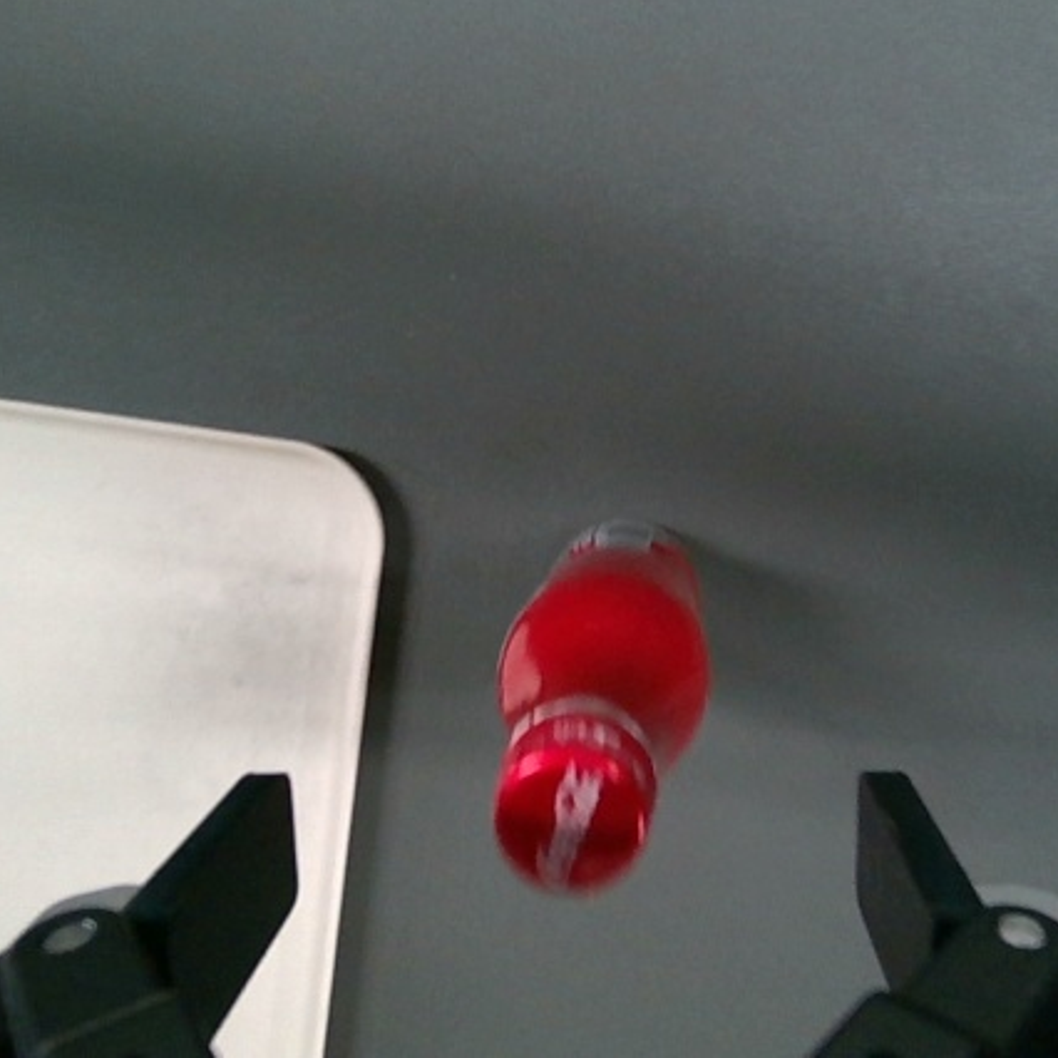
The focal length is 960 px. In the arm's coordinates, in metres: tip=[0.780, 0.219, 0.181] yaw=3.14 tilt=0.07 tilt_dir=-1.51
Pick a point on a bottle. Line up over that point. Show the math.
Bottle: pixel (594, 699)
Going straight down, the gripper lands at: (568, 772)
Offset right in the picture ≈ 0.004 m
Offset up in the picture ≈ 0.008 m
Picture right, in the arm's axes = (cos(yaw), sin(yaw)) = (cos(3.14), sin(3.14)) = (-1.000, 0.002)
Picture up, in the arm's axes = (-sin(yaw), cos(yaw)) = (-0.002, -1.000)
Move = offset right × picture right + offset up × picture up = 0.004 × (-1.000, 0.002) + 0.008 × (-0.002, -1.000) = (-0.004, -0.008) m
New position = tip + move = (0.780, 0.219) + (-0.004, -0.008) = (0.776, 0.211) m
Distance to move = √((-0.004)² + (-0.008)²) = 0.009 m
Lined up already (within 0.02 m)? 0.009 < 0.02, so yes
